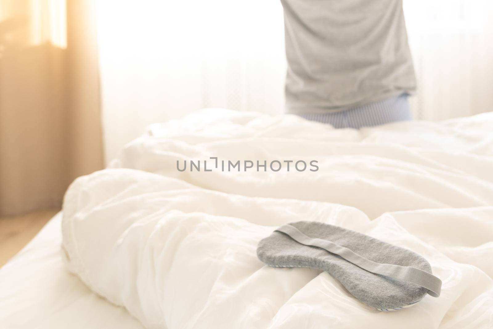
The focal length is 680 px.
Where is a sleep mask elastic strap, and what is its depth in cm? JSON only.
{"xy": [368, 264], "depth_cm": 74.1}
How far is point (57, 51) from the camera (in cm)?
251.9
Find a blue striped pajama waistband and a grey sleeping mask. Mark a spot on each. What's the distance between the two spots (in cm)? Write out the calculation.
Blue striped pajama waistband: at (367, 114), depth ≈ 176.1 cm
Grey sleeping mask: at (353, 263), depth ≈ 75.0 cm
Gap in the image plane ≈ 30.6 cm
Depth gap = 176.1 − 75.0 = 101.1 cm
Distance = √(gap in the image plane² + depth gap²) = √(30.6² + 101.1²) = 105.6 cm
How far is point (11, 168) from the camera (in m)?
2.460
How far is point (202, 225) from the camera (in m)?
0.887
